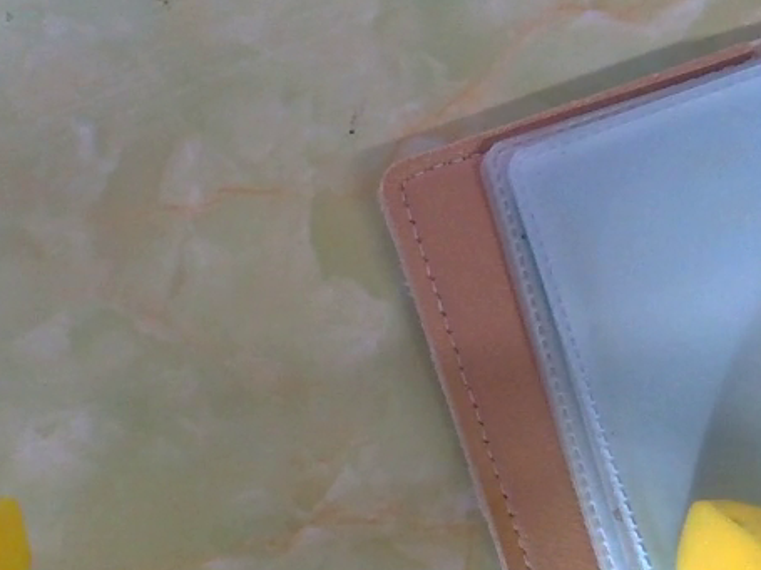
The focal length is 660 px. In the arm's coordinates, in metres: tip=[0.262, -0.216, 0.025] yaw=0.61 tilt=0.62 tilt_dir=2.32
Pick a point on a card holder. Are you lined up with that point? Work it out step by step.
Card holder: pixel (689, 228)
Spot straight below the gripper: (358, 476)
Offset right in the image ≈ 0.052 m
Offset up in the image ≈ 0.041 m
Image right, in the arm's axes = (cos(yaw), sin(yaw)) = (cos(0.61), sin(0.61)) = (0.820, 0.573)
Image up, in the arm's axes = (-sin(yaw), cos(yaw)) = (-0.573, 0.820)
Move = offset right · image right + offset up · image up = 0.052 · (0.820, 0.573) + 0.041 · (-0.573, 0.820) = (0.019, 0.063) m
Goal = tip + move = (0.262, -0.216) + (0.019, 0.063) = (0.281, -0.153) m
Distance to move = √(0.019² + 0.063²) = 0.066 m
Lined up (within 0.02 m)? 0.066 ≥ 0.02, so no
